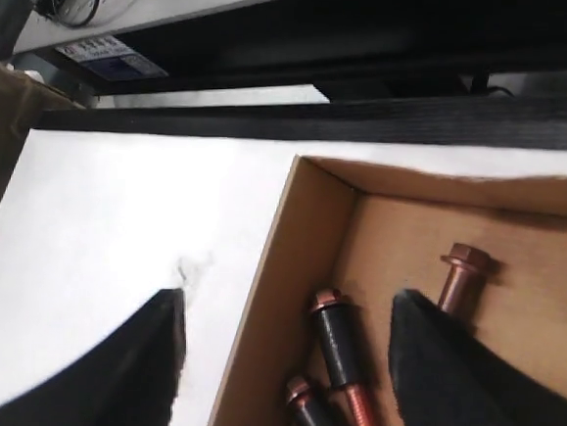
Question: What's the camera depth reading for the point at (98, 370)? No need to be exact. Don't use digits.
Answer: Seventy-nine millimetres.

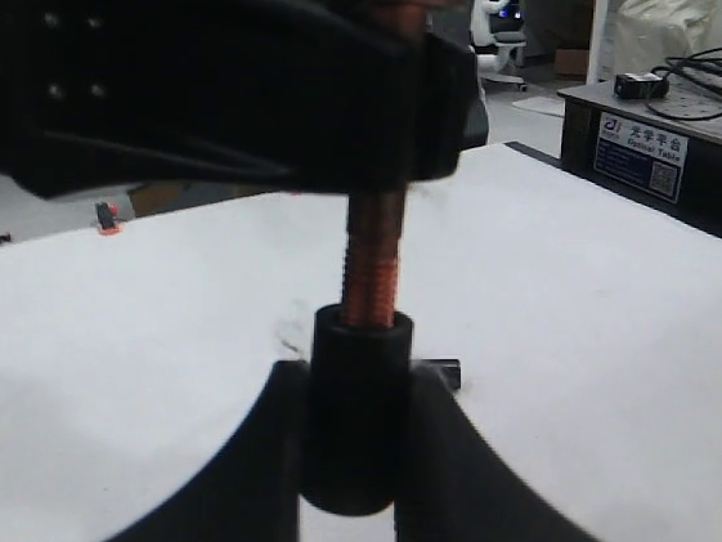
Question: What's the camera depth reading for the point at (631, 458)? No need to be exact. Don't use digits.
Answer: Three hundred thirty-two millimetres.

